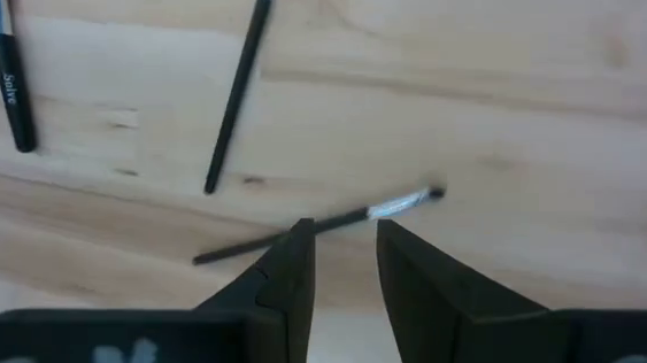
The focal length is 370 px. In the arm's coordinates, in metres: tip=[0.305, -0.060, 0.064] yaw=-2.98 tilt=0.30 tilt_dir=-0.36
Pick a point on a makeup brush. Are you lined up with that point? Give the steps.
Makeup brush: pixel (394, 206)
Going straight down, the gripper lands at: (372, 172)
Offset right in the picture ≈ 0.011 m
Offset up in the picture ≈ -0.016 m
Picture right, in the arm's axes = (cos(yaw), sin(yaw)) = (cos(-2.98), sin(-2.98)) = (-0.987, -0.161)
Picture up, in the arm's axes = (-sin(yaw), cos(yaw)) = (0.161, -0.987)
Move = offset right × picture right + offset up × picture up = 0.011 × (-0.987, -0.161) + (-0.016) × (0.161, -0.987) = (-0.013, 0.014) m
Target = tip + move = (0.305, -0.060) + (-0.013, 0.014) = (0.292, -0.046) m
Distance to move = √((-0.013)² + 0.014²) = 0.019 m
Lined up (within 0.02 m)? 0.019 < 0.02, so yes
